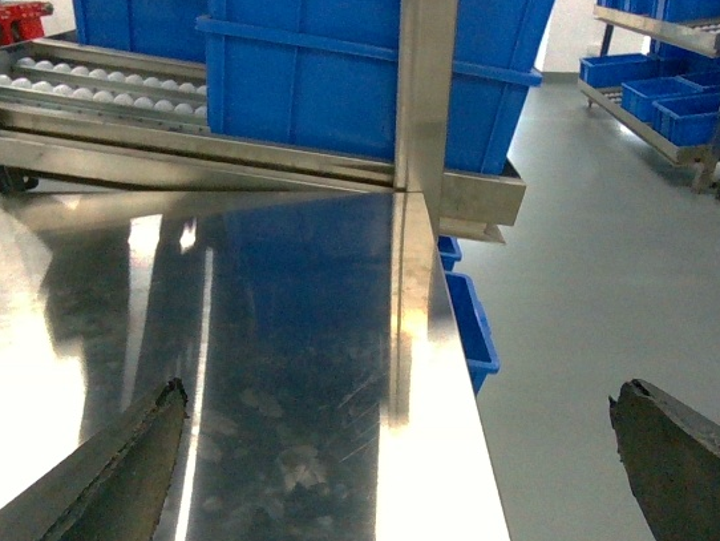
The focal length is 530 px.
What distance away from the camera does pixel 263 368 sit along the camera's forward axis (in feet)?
1.379

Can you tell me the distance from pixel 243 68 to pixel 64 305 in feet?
1.409

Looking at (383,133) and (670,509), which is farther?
(383,133)

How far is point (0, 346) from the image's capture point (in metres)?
0.436

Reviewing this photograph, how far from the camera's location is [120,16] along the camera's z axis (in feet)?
3.732

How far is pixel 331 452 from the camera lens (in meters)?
0.347

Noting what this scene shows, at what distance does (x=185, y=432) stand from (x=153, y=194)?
0.459m

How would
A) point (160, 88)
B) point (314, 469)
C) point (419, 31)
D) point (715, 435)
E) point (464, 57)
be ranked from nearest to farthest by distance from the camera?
point (715, 435), point (314, 469), point (419, 31), point (464, 57), point (160, 88)

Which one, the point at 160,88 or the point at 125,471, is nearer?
the point at 125,471

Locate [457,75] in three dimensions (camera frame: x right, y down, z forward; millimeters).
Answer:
(134, -269, 734)

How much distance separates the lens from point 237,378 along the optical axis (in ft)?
1.346

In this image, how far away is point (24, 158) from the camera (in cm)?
73.3

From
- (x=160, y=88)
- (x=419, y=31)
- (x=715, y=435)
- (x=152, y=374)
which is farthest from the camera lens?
(x=160, y=88)

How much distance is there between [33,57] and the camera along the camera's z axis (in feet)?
3.598

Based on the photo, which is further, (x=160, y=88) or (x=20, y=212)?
(x=160, y=88)

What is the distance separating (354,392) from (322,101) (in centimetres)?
50.4

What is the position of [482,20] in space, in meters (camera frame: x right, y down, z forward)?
(0.162, -0.329, 0.702)

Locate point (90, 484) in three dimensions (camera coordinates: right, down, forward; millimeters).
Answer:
(-38, 30, 73)

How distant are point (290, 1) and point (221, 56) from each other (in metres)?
0.124

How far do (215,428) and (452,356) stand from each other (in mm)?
193

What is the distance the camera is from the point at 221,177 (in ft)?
2.446

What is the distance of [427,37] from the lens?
0.633 m
